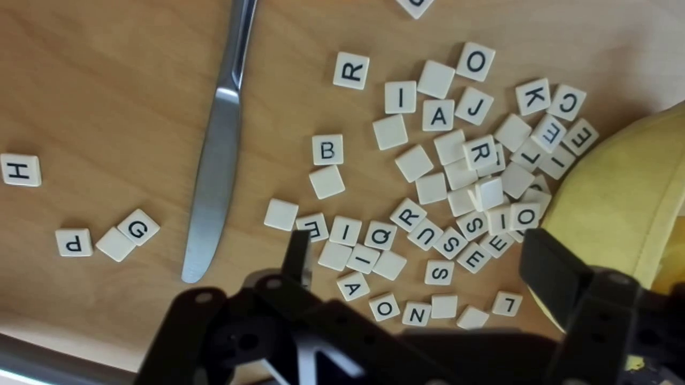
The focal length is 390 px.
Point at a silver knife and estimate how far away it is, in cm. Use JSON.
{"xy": [215, 171], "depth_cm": 24.5}
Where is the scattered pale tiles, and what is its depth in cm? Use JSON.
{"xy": [401, 97], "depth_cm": 23.7}
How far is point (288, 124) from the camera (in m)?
0.241
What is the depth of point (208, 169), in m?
0.245
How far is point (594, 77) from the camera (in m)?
0.242
